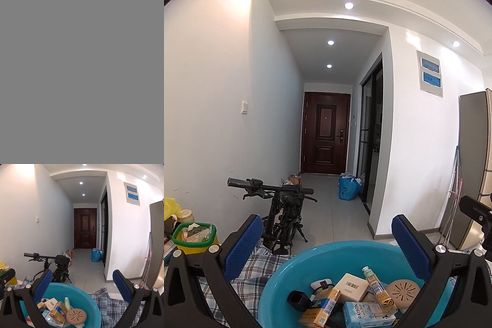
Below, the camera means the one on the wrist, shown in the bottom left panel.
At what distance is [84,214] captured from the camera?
3.802 m

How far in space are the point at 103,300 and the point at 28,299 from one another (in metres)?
0.379

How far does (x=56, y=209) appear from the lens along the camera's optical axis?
181.2 centimetres

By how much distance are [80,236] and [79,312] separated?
155.05 inches

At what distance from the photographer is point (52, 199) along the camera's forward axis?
151.2 cm

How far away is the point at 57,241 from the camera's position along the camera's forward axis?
6.680 feet

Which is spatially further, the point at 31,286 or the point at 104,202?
the point at 104,202

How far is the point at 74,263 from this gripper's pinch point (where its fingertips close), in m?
2.472

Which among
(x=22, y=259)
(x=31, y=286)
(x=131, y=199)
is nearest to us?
(x=31, y=286)

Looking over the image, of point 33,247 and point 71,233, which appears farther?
point 71,233

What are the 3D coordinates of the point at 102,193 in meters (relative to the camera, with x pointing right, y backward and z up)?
(0.642, -1.979, 1.644)

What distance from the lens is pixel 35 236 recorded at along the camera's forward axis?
1.107m

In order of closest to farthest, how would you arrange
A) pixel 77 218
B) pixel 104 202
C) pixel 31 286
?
pixel 31 286, pixel 104 202, pixel 77 218

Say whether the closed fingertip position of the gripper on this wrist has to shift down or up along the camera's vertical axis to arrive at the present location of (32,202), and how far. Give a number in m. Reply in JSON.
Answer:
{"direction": "up", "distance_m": 0.725}

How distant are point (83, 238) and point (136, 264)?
10.038ft

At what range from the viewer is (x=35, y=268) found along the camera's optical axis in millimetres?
1100

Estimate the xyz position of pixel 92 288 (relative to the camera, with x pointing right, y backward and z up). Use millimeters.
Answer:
(206, -1359, -828)

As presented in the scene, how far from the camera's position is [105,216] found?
2.207 m

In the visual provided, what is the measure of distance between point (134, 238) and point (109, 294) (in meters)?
1.301

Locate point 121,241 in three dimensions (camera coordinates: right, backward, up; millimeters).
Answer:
(722, -1290, 88)

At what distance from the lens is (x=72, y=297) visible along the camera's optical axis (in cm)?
29.7

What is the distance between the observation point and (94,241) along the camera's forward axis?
404.1 cm

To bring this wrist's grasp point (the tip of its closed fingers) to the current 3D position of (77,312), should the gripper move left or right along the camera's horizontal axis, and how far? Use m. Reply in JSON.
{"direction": "left", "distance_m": 0.020}

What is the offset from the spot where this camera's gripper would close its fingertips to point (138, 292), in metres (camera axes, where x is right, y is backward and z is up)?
(0.058, 0.075, -0.007)

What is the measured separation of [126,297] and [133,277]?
1901mm

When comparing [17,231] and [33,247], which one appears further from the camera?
[33,247]

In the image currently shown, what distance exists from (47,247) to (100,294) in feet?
4.792
